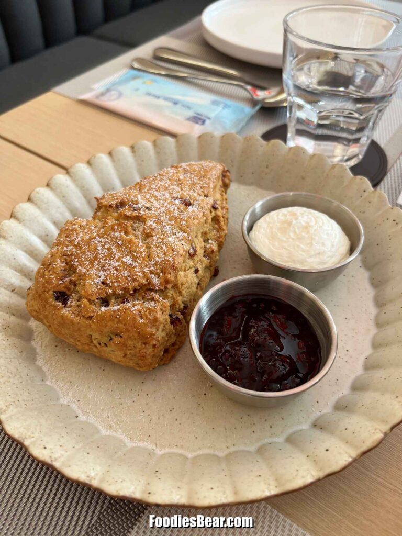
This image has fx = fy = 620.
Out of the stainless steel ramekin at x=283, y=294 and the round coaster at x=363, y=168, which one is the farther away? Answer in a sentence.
Of the stainless steel ramekin at x=283, y=294 and the round coaster at x=363, y=168, the more distant from the viewpoint is the round coaster.
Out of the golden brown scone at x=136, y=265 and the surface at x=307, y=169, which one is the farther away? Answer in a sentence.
Of the golden brown scone at x=136, y=265 and the surface at x=307, y=169, the more distant from the viewpoint is the surface at x=307, y=169.
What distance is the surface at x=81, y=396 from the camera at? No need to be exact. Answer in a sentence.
The distance from the camera to the surface at x=81, y=396 is 282 mm.
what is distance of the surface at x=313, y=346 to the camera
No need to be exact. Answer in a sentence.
The depth of the surface at x=313, y=346 is 282 mm.
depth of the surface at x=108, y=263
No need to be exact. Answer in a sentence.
The estimated depth of the surface at x=108, y=263 from the camera is 290 mm.
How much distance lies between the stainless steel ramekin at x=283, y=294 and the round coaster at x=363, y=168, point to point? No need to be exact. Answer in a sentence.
The distance separating the stainless steel ramekin at x=283, y=294 and the round coaster at x=363, y=168 is roughly 141 mm.
